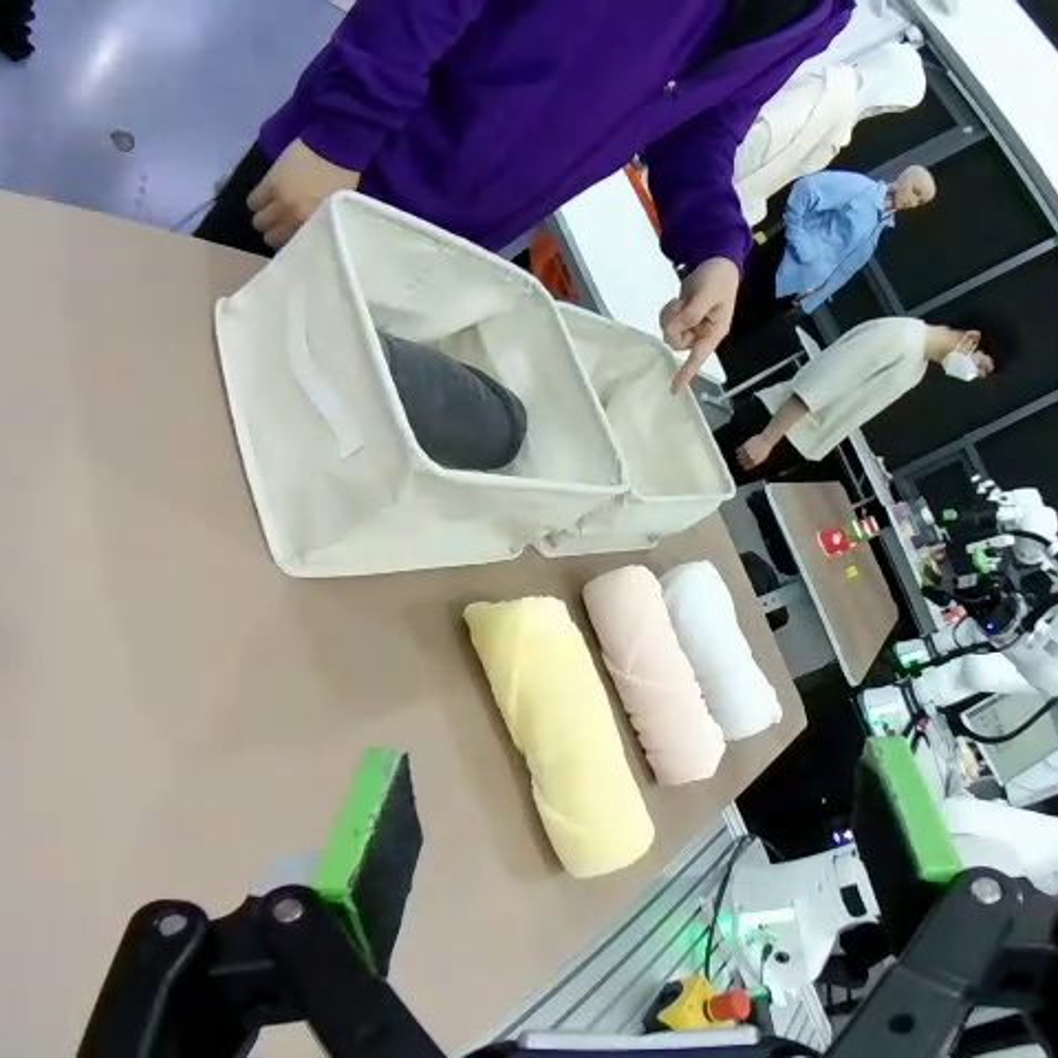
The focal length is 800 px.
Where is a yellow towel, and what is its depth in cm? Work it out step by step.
Location: (527, 640)
Opposite edges: (514, 602), (618, 869)
Apparent span = sqrt((618 - 514)**2 + (869 - 602)**2) = 287 px
True span ~ 21.2 cm
Distance = focal length * true span / apparent span = 800 * 21.2 / 287 = 59.1 cm
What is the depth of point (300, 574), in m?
0.486
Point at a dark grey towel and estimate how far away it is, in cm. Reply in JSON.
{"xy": [463, 417], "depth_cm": 60.5}
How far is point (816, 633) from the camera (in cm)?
216.0
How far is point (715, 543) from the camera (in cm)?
119.2
